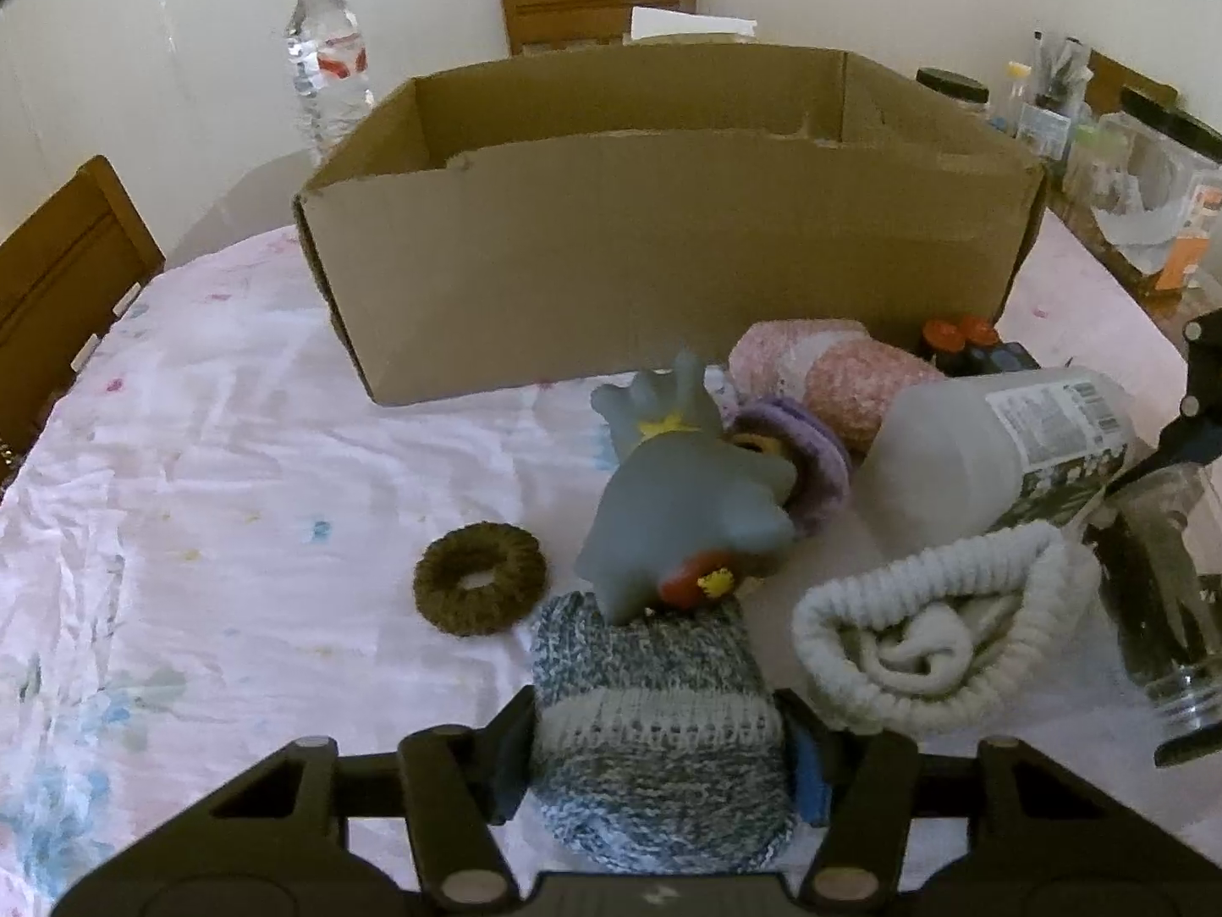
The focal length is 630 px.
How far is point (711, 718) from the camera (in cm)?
12.5
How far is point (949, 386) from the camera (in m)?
0.160
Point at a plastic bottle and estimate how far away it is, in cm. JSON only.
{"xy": [344, 94], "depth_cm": 37.0}
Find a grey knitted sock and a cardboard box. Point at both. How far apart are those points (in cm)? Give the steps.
Grey knitted sock: at (659, 736), depth ≈ 12.2 cm
Cardboard box: at (575, 212), depth ≈ 19.1 cm
Difference across the image ≈ 15.4 cm
Depth difference = 19.1 − 12.2 = 6.9 cm
Total distance = √(difference across the image² + depth difference²) = √(15.4² + 6.9²) = 16.9 cm
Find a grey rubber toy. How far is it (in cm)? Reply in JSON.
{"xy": [692, 518], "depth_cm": 14.3}
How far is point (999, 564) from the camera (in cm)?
13.0
